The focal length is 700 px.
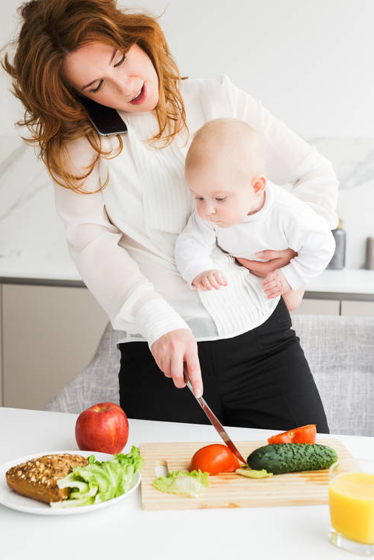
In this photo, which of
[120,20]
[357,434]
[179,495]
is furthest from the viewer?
[357,434]

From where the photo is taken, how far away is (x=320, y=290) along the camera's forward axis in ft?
9.20

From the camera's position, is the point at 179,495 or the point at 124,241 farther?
the point at 124,241

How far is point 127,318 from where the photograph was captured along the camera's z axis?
1399mm

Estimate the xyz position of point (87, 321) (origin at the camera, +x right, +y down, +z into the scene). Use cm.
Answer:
(-44, 18, 307)

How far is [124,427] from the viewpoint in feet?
4.06

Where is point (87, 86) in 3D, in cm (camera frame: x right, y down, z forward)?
(-20, -39, 142)

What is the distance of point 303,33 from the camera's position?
10.6ft

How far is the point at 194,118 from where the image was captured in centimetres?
156

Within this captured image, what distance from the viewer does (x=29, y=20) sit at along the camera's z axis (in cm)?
142

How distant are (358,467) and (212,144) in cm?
69

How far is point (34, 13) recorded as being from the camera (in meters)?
1.41

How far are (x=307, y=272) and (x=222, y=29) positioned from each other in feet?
6.98

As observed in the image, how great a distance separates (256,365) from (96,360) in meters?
0.78

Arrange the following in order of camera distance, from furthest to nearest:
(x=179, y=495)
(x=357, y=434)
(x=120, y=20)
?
(x=357, y=434), (x=120, y=20), (x=179, y=495)

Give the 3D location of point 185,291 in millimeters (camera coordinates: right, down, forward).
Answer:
(-2, 25, 1512)

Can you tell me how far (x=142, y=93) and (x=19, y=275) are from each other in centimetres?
179

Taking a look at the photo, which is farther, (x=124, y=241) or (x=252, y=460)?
(x=124, y=241)

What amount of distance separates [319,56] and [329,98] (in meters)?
0.20

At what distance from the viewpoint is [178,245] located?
58.3 inches

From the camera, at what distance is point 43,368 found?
10.4 ft

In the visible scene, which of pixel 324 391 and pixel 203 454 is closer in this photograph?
pixel 203 454

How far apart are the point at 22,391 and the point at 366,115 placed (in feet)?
6.69
